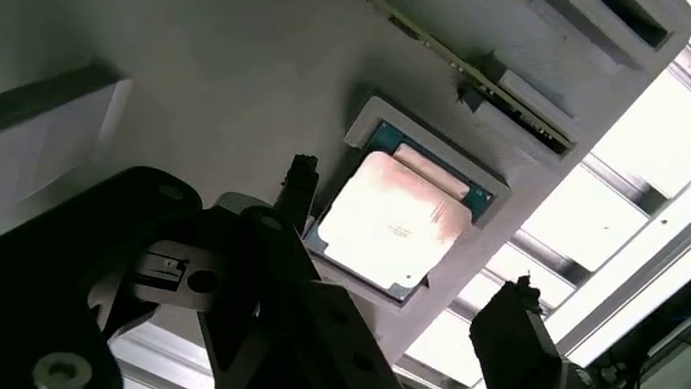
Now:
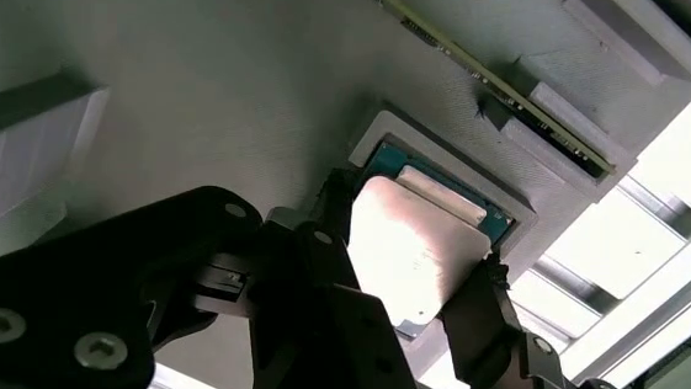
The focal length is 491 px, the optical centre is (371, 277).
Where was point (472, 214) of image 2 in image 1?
[457, 189]
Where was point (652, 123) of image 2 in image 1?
[612, 108]
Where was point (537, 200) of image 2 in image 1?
[512, 177]
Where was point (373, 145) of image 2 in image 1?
[369, 126]
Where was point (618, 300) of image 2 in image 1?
[591, 273]
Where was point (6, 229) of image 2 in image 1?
[36, 207]
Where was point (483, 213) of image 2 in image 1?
[466, 189]
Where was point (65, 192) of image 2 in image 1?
[91, 172]
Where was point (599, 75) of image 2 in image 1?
[564, 66]
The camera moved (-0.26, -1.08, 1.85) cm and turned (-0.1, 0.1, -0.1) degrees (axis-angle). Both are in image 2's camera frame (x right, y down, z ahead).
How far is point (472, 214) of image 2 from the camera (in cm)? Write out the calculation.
Match in image 1: (457, 189)
Lens distortion: small
Without the rotation = (457, 189) rotated by (0.1, -0.1, 0.1) degrees = (456, 188)
Shift in y = 188 - 214 = -26 px
Pixels from centre = 188 - 277 = -89 px
Depth = (focal length · move down - pixels from centre · move ahead) / shift = (491 · (-1.08) - (-89) · 1.85) / (-26) = (-530.28 - (-164.65)) / (-26) = -365.63 / (-26) = 14.1 cm
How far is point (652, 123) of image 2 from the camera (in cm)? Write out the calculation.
Match in image 1: (612, 108)
Lens distortion: small
Without the rotation = (612, 108) rotated by (0.1, -0.1, 0.1) degrees = (611, 108)
Shift in x = 611 - 652 = -41 px
Pixels from centre = 611 - 371 = 240 px
Depth = (focal length · move right - pixels from centre · move ahead) / shift = (491 · (-0.26) - 240 · 1.85) / (-41) = (-127.66 - 444) / (-41) = -571.66 / (-41) = 13.9 cm
